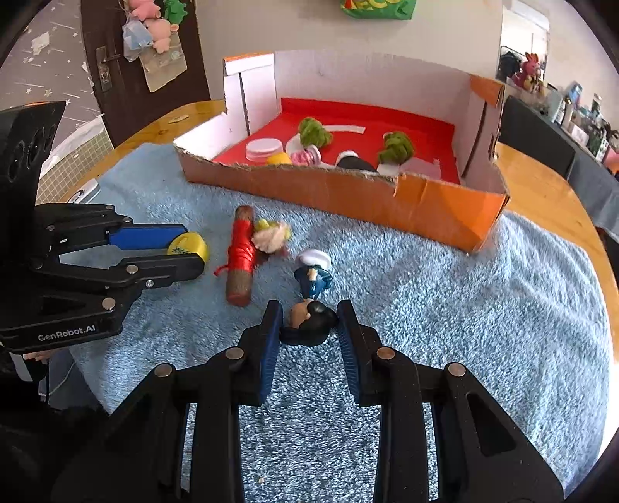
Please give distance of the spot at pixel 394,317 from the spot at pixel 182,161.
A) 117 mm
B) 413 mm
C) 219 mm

C)

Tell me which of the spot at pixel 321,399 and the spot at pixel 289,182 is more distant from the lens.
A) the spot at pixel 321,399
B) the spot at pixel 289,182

B)

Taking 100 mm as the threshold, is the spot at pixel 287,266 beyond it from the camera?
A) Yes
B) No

A)

